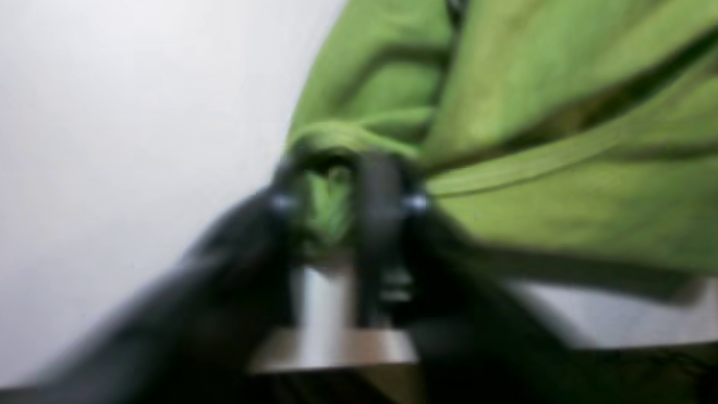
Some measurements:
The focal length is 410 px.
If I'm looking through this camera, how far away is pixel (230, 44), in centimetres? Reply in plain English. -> In camera coordinates, pixel (230, 44) has a depth of 11.6 cm.
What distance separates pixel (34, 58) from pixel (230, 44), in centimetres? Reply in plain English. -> The vector from pixel (34, 58) to pixel (230, 44) has a length of 4.9 cm.
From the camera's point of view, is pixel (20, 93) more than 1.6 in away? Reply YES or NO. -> YES.
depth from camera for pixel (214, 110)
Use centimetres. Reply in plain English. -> Pixel (214, 110) appears at a camera distance of 11.4 cm.
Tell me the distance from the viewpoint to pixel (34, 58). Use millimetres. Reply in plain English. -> From the lens, pixel (34, 58) is about 98 mm away.
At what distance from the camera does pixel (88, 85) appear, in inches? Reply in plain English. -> Pixel (88, 85) sits 4.0 in from the camera.
